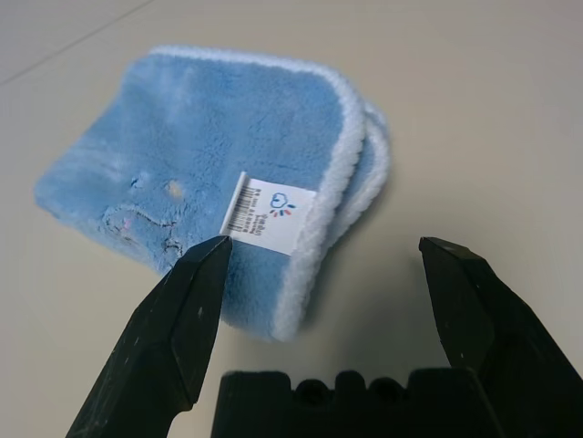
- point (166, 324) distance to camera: 8 centimetres.
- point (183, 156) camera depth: 17 centimetres.
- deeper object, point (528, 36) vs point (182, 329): Point (528, 36).
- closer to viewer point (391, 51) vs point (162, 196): Point (162, 196).
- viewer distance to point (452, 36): 24 centimetres.
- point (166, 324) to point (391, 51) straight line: 24 centimetres.
